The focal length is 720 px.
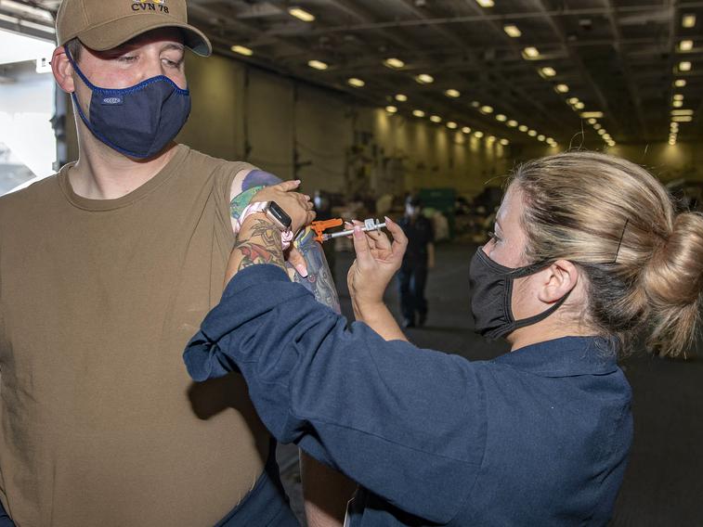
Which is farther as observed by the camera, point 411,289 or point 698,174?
point 698,174

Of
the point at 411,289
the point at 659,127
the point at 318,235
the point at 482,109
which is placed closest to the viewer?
the point at 318,235

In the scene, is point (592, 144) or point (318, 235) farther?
point (592, 144)

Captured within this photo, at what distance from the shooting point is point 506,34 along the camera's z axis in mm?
16380

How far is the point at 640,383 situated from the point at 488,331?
19.0ft

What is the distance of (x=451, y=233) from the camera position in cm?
2906

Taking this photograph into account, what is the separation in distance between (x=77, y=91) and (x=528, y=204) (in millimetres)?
1084

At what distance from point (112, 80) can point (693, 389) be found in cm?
636

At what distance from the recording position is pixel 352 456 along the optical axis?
1072 millimetres

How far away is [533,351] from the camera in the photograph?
1.32 m

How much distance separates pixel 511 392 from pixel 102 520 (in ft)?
3.02

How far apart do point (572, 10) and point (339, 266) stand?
7.50 m

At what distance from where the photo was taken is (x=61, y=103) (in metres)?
11.1

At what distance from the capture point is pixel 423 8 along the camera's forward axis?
14282 millimetres

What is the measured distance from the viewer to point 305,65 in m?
20.0

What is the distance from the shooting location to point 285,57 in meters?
18.6

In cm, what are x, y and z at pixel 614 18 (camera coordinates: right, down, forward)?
(540, -504, 1484)

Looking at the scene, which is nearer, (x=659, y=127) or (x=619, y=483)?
(x=619, y=483)

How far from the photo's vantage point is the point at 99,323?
155 cm

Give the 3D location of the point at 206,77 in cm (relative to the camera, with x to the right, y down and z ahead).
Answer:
(-351, -452, 1746)

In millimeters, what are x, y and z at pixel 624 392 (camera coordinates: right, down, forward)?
(493, 232, 1304)

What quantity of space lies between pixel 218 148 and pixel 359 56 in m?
4.43

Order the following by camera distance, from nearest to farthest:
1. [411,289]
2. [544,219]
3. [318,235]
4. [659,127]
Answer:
[544,219], [318,235], [411,289], [659,127]
